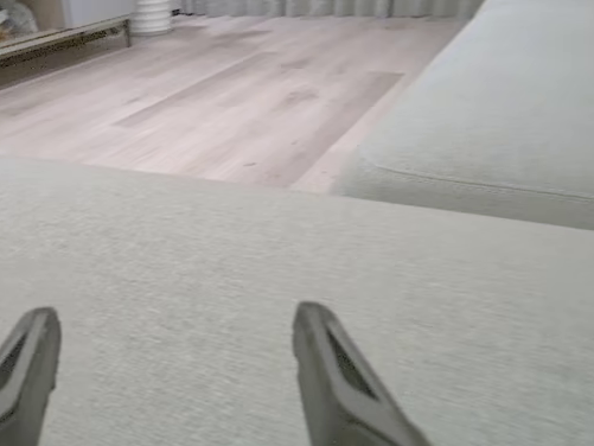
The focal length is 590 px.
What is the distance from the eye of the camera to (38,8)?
2604 mm

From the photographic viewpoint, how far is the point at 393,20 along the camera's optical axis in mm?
3508

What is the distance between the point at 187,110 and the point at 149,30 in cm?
158.5

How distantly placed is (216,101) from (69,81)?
30.42 inches

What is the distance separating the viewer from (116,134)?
5.777 ft

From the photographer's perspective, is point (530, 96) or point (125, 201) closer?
point (125, 201)

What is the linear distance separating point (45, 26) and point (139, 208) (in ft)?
8.573

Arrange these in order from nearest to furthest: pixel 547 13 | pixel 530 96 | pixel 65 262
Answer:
pixel 65 262 → pixel 530 96 → pixel 547 13

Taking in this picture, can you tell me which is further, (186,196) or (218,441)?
(186,196)

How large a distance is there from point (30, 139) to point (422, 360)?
1.736 m

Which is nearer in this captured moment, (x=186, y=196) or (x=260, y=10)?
(x=186, y=196)

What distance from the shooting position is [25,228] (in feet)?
1.207

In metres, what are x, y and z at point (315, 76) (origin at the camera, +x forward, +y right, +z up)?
(2.371, 0.060, 0.559)

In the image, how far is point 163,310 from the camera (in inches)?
11.21

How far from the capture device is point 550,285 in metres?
0.324

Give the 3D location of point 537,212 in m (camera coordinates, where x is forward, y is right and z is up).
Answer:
(0.567, 0.205, 0.007)

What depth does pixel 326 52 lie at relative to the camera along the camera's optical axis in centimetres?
273.5

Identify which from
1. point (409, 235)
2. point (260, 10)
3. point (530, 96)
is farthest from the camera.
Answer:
point (260, 10)

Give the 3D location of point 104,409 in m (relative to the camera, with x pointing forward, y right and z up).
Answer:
(0.222, -0.077, -0.076)

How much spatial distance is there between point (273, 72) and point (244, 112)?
1.775ft

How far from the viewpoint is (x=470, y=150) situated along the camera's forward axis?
2.007 ft

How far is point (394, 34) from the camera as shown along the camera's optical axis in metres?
3.104

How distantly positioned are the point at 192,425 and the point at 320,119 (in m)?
1.695
